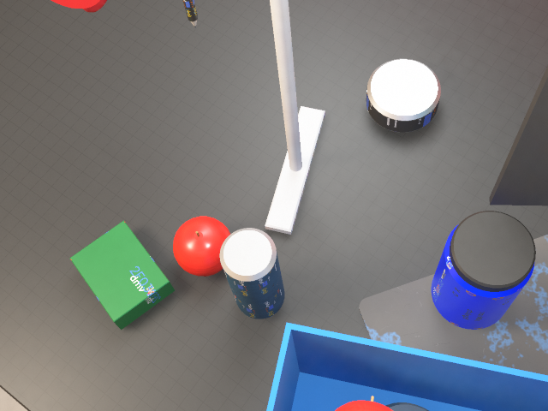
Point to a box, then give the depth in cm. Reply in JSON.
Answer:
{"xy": [122, 275], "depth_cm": 80.3}

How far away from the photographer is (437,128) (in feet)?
2.901

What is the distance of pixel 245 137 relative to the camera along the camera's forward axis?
899 millimetres

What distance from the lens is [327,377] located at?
0.765 meters

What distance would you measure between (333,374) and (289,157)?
0.242 meters

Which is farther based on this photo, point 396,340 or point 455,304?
point 396,340

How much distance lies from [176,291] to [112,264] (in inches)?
2.98

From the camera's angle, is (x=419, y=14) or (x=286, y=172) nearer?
(x=286, y=172)

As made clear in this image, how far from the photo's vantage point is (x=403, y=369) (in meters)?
0.660

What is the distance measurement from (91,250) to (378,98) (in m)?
0.366

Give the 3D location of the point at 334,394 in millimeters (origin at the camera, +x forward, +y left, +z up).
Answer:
(761, -61, -191)

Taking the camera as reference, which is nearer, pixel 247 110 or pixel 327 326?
pixel 327 326

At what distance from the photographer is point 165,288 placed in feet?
2.640

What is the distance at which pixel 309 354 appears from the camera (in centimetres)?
69.2

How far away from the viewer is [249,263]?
68.9 centimetres

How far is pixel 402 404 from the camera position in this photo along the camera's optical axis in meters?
0.670

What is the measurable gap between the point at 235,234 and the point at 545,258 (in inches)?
13.58

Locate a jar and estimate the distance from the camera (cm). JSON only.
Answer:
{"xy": [482, 269], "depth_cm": 66.7}

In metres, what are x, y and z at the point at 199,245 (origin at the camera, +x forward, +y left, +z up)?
(0.782, 0.078, -0.041)
